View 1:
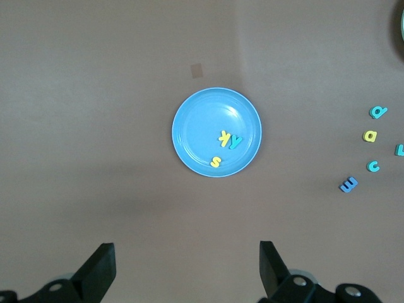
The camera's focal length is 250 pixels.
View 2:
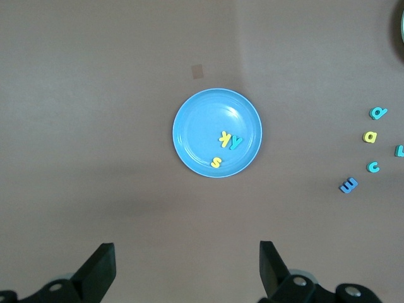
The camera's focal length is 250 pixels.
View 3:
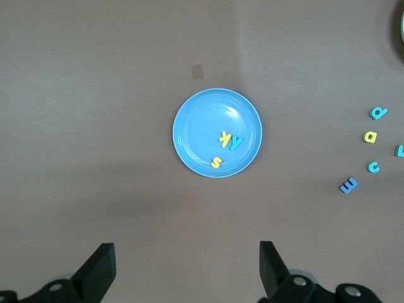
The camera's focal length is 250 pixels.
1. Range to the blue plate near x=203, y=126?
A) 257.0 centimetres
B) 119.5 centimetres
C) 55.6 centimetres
C)
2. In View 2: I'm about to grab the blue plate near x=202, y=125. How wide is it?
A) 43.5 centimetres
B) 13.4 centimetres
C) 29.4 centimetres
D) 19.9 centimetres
D)
